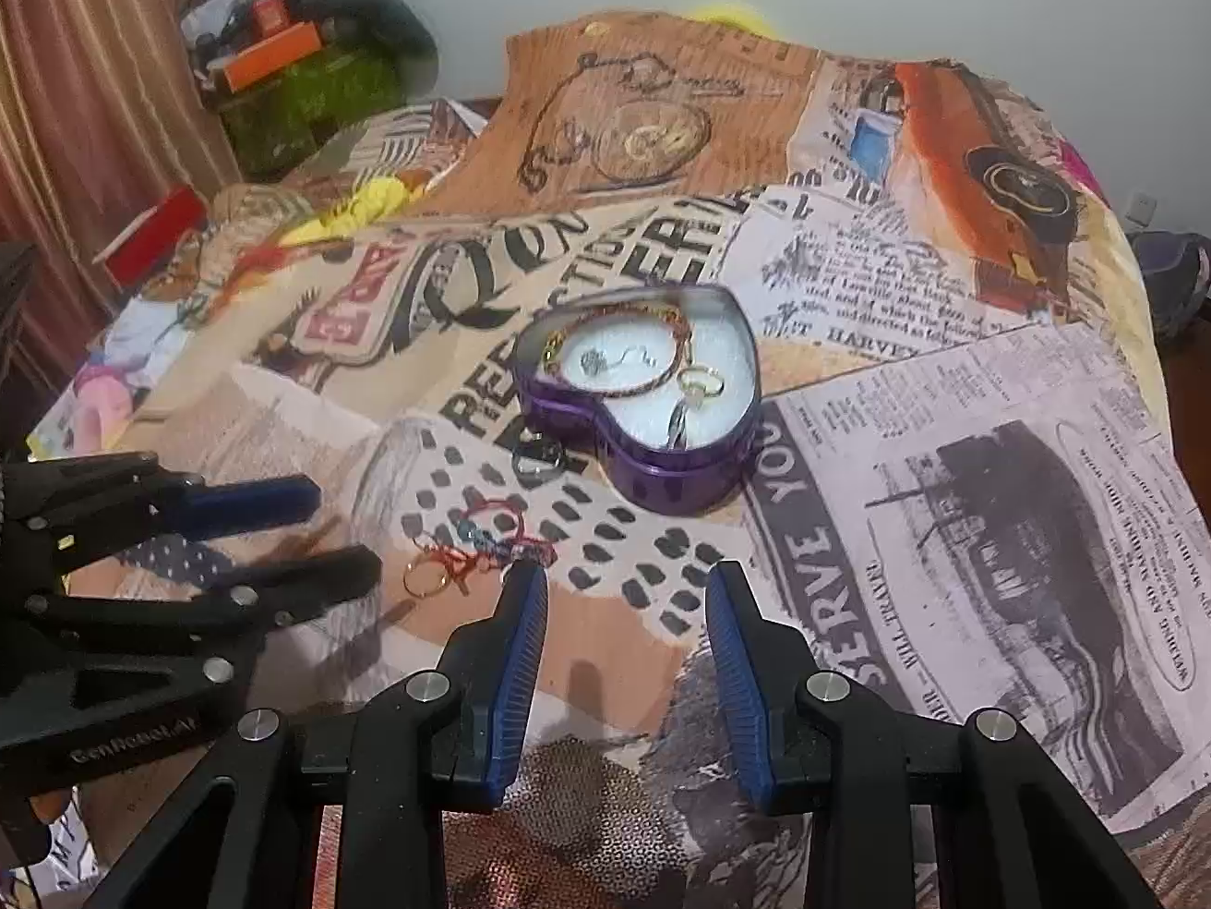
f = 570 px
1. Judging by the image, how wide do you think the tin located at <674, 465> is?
3.8 inches
